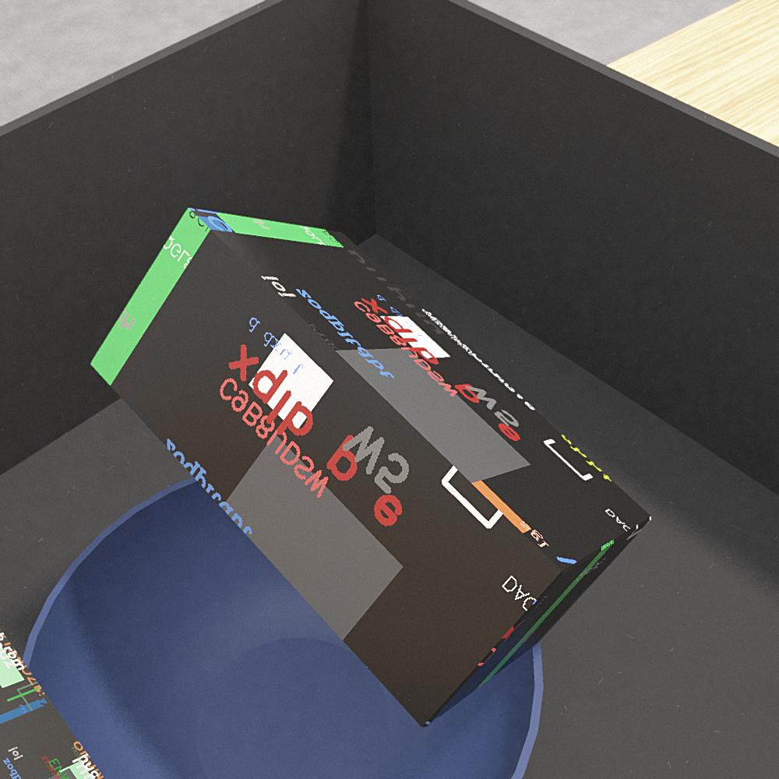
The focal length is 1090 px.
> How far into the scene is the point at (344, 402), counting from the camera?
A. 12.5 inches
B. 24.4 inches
A
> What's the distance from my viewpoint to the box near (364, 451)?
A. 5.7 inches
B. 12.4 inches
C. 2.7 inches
B
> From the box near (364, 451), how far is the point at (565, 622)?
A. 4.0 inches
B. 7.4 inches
B
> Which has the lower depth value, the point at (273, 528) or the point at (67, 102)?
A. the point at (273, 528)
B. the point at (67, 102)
A
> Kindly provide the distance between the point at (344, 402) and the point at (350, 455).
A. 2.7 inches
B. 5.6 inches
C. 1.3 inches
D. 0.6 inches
D
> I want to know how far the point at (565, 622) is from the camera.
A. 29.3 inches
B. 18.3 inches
B
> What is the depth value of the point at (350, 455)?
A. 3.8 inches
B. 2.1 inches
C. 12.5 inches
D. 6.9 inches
C
